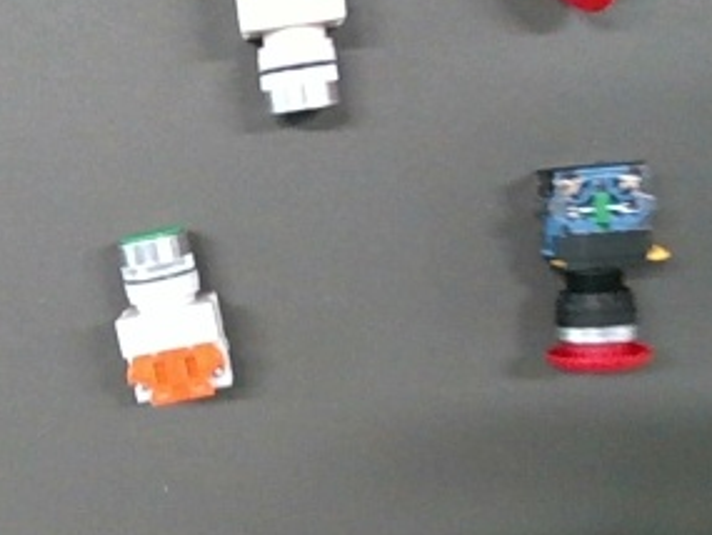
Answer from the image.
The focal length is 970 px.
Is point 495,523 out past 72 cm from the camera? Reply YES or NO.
NO
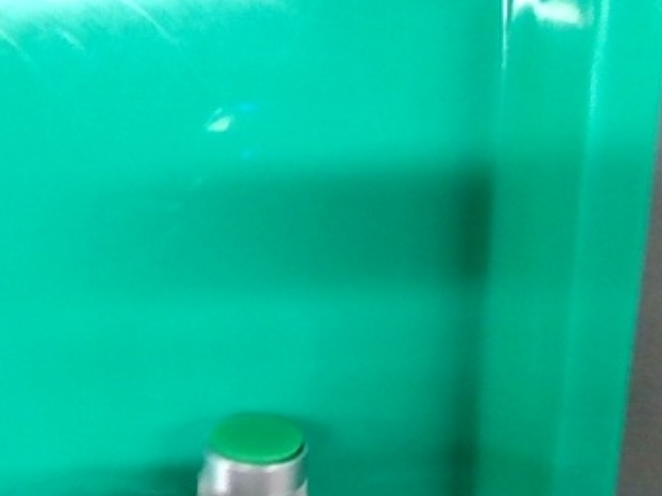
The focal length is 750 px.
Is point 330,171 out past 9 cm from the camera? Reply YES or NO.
YES
